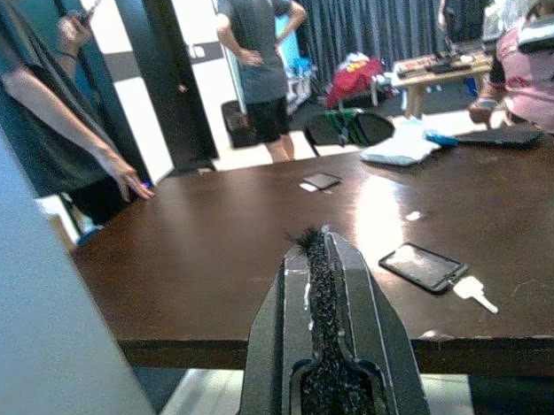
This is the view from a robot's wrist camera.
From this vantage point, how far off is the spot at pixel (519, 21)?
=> Approx. 102.7 centimeters.
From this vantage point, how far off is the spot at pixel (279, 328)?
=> Approx. 7.4 centimeters.
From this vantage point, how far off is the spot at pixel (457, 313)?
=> Approx. 35.9 centimeters.
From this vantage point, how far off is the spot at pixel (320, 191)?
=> Approx. 72.0 centimeters.
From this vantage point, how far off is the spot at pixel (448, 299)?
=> Approx. 37.8 centimeters.
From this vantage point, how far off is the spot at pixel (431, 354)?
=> Approx. 32.9 centimeters.
